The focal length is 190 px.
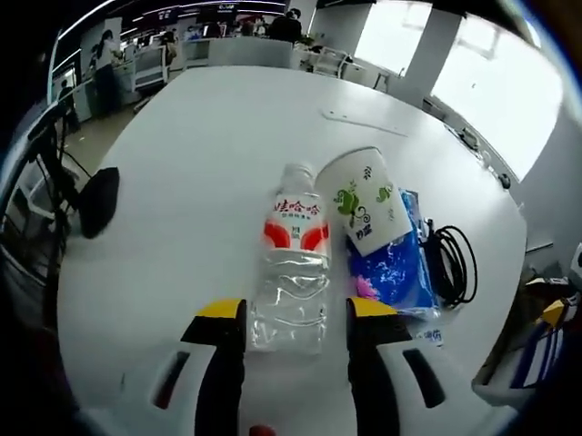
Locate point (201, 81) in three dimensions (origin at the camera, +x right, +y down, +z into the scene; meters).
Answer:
(-0.310, -0.440, 0.451)

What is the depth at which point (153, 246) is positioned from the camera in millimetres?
145

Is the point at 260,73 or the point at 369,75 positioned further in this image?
the point at 369,75

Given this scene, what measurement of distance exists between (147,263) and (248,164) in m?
0.169

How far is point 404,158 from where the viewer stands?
36.4cm

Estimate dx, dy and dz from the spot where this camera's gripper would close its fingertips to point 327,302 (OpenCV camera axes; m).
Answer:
(0.030, 0.025, 0.029)

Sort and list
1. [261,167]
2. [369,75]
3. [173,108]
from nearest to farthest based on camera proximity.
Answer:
[261,167], [173,108], [369,75]

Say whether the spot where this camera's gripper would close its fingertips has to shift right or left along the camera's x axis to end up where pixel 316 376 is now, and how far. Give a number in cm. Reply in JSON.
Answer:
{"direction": "right", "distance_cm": 1.8}

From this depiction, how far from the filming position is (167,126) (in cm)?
26.4

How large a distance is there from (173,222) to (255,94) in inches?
15.94

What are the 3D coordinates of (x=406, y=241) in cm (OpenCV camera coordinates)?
(10.8, 2.4, 16.8)

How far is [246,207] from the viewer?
0.197 meters

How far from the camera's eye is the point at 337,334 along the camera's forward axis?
0.450 feet

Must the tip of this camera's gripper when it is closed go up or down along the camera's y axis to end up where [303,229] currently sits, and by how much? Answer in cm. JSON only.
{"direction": "up", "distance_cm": 4.2}

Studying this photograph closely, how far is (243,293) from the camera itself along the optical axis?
144mm

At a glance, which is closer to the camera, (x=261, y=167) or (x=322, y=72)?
(x=261, y=167)

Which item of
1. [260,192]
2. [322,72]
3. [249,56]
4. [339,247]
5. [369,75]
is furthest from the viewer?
[369,75]

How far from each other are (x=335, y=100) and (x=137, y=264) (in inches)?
23.82

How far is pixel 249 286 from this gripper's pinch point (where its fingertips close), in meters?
0.045

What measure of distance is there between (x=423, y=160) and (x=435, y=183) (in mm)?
93

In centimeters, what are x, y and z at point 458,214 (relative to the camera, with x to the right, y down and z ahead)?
(33.9, -0.4, 29.6)

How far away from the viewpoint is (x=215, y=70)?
1.861ft

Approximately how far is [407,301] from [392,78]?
1.660m

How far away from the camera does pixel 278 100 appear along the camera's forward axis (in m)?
0.405

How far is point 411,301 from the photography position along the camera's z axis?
12.9 cm

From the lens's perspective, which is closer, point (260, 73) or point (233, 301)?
point (233, 301)

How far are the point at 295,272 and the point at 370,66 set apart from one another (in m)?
4.310
